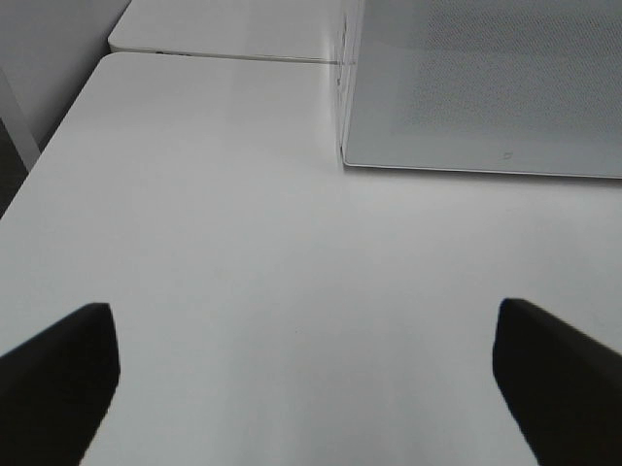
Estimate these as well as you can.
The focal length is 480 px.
<question>Could you estimate how far the spot at 314,37 is from the camera? Roughly is fine.</question>
<answer>737 mm</answer>
<question>Could you estimate how far the spot at 458,374 is from the camera? Roughly is fine.</question>
<answer>375 mm</answer>
<question>Could you estimate how far the spot at 196,24 is from the camera? Roughly is fine.</question>
<answer>755 mm</answer>
<question>Could you estimate how far the spot at 283,202 is from the camera? Roughly is fine.</question>
<answer>500 mm</answer>
<question>Could you estimate how far the spot at 613,121 is from the camera? Roughly is fine.</question>
<answer>455 mm</answer>
<question>Could you estimate how far the spot at 391,374 is from the camera? Roughly is fine.</question>
<answer>376 mm</answer>
<question>For this image, determine the depth of the spot at 244,81. Roughly is fine.</question>
<answer>652 mm</answer>
